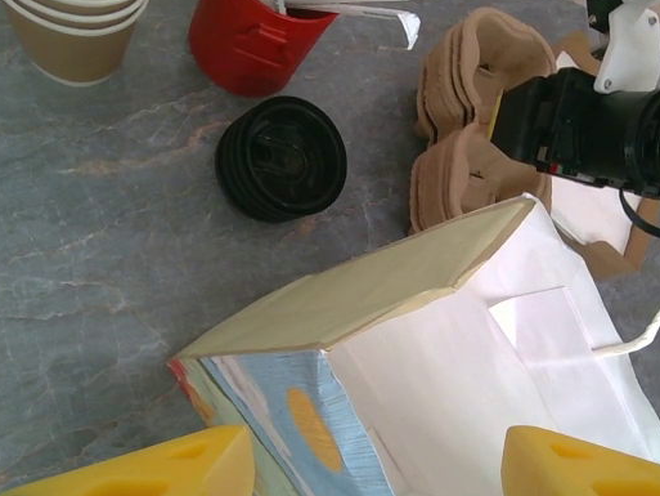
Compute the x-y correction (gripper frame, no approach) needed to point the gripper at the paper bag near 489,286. Go 5.1 cm to the right and 3.8 cm down.
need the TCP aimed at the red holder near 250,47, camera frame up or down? Up.
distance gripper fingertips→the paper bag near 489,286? The paper bag near 489,286 is 14.7 cm away.
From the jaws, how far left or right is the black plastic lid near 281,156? Estimate: 7.5 cm to the left.
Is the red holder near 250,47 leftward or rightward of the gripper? The answer is left.
